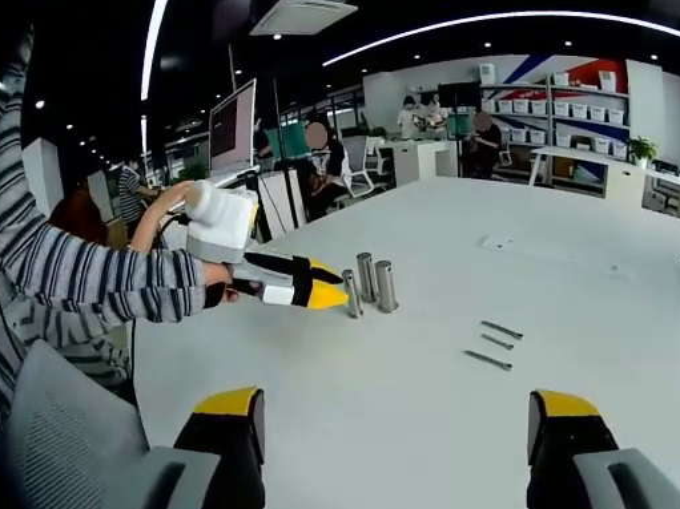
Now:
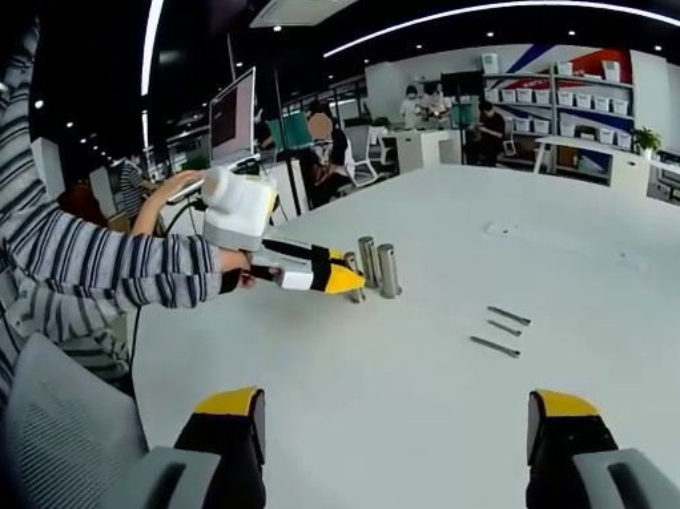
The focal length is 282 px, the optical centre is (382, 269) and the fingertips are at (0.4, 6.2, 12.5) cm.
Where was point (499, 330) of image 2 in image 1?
[492, 344]
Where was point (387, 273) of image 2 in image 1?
[385, 288]
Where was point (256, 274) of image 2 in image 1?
[238, 288]
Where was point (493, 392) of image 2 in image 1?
[486, 404]
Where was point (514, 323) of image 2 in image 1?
[507, 337]
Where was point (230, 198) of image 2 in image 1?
[213, 211]
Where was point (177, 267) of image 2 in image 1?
[162, 281]
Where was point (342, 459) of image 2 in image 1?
[339, 469]
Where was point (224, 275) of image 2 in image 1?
[207, 289]
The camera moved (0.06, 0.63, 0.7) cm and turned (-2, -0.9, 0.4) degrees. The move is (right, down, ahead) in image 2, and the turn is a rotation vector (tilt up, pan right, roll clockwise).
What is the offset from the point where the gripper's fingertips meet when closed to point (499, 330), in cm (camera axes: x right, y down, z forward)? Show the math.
In image 1: (492, 344)
Lens distortion: small
With the camera's turn undone = (492, 344) rotated by (2, 0.9, -0.4) degrees = (497, 333)
Disparity in y = 333 - 330 = 3 px, too small to triangulate
Depth by eye ≈ 26.8 cm
Right of the camera ≈ 12.0 cm
Down from the camera ≈ 6.2 cm
From the fingertips = (right, down, depth) - fingertips = (12.0, 6.2, 26.8) - (0.4, 6.2, 12.5) = (11.6, 0.0, 14.3) cm
Is that point where the fingertips would close? no
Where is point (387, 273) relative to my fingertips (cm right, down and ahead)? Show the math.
In image 1: (385, 288)
Lens distortion: small
With the camera's turn undone = (385, 288) rotated by (2, 0.9, -0.4) degrees = (390, 278)
Disparity in y = 278 - 273 = 5 px, too small to triangulate
Depth by eye ≈ 32.7 cm
Right of the camera = (x - centre x) × depth / focal length = (387 - 382) × 32.7 / 282 = 0.6 cm
Down from the camera = (y - centre y) × depth / focal length = (273 - 269) × 32.7 / 282 = 0.5 cm
From the fingertips = (right, down, depth) - fingertips = (0.6, 0.5, 32.7) - (0.4, 6.2, 12.5) = (0.2, -5.7, 20.2) cm
Is that point where the fingertips would close? no
